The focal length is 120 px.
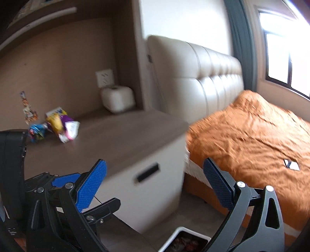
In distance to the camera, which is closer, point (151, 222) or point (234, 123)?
point (151, 222)

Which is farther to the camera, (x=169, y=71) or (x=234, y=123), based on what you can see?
(x=234, y=123)

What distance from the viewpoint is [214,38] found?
3.133 feet

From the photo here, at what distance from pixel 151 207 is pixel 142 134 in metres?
0.345

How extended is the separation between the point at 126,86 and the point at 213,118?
24.40 inches

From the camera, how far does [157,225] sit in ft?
2.188

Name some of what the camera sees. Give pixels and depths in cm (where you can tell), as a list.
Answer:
- orange cover (250, 139): 60.8 cm
- white trash bin (183, 241)
- white cabinet (153, 186): 36.5 cm
- thin patterned strip (29, 113)
- small card (291, 164)

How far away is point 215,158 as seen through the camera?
21.93 inches

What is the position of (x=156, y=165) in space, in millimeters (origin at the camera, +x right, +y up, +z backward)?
(6, -110, -331)

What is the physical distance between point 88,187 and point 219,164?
60.9 centimetres

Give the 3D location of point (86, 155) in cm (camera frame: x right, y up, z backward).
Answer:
(-17.0, -7.1, -25.6)

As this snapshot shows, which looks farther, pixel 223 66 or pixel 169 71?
pixel 223 66

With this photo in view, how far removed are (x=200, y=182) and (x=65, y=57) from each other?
991 mm

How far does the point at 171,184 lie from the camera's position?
45.2 centimetres

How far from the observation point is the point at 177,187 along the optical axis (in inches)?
20.15

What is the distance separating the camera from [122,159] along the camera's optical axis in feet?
0.797

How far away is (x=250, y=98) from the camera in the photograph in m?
1.078

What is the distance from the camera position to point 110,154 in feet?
0.844
